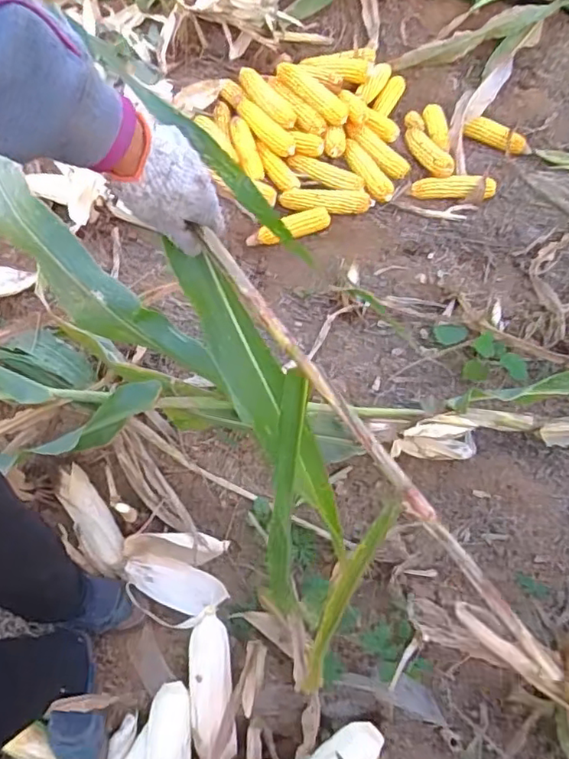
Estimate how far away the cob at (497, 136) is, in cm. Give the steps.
Endpoints: (465, 125), (530, 151)
True size ≈ 19.1 cm
Size in pixels = sqrt((530 - 465)^2 + (151 - 125)^2) = 70 px
Focal length ≈ 600 px
Distance = focal length * true size / size in pixels = 600 * 19.1 / 70 = 163.7 cm
